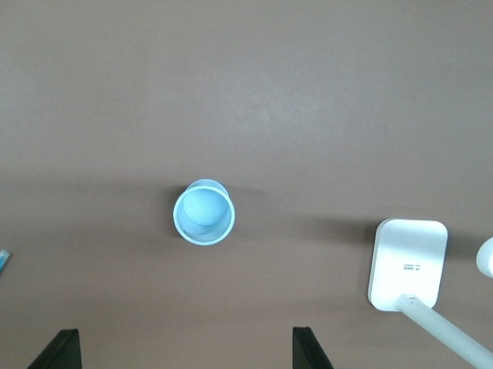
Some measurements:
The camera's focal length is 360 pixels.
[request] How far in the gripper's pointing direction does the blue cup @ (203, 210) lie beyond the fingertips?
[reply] approximately 44.5 centimetres
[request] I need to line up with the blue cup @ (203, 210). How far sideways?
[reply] 0.3 centimetres to the right
